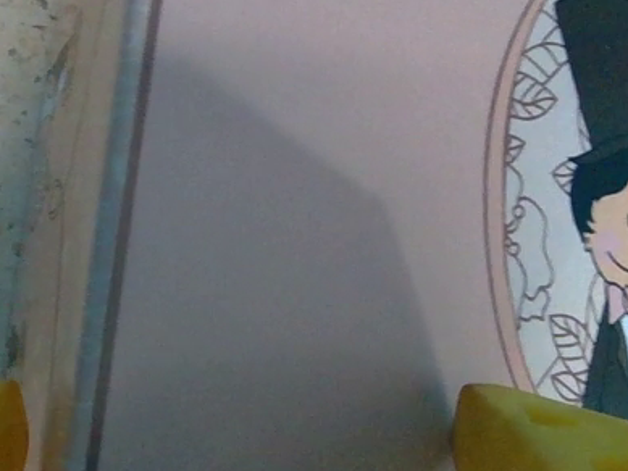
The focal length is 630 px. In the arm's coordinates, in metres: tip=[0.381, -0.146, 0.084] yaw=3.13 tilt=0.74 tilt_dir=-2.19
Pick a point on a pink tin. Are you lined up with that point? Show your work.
Pink tin: pixel (359, 204)
Going straight down, the gripper lands at: (237, 416)
Error right in the image: about 0.014 m
Error up in the image: about 0.031 m
Image right, in the arm's axes = (cos(yaw), sin(yaw)) = (cos(3.13), sin(3.13)) = (-1.000, 0.012)
Image up, in the arm's axes = (-sin(yaw), cos(yaw)) = (-0.012, -1.000)
Move = error right * image right + error up * image up = 0.014 * (-1.000, 0.012) + 0.031 * (-0.012, -1.000) = (-0.014, -0.031) m
New position = tip + move = (0.381, -0.146) + (-0.014, -0.031) = (0.367, -0.177) m
Length of the move = sqrt((-0.014)^2 + (-0.031)^2) = 0.034 m
Lined up (within 0.02 m)? 0.034 >= 0.02, so no
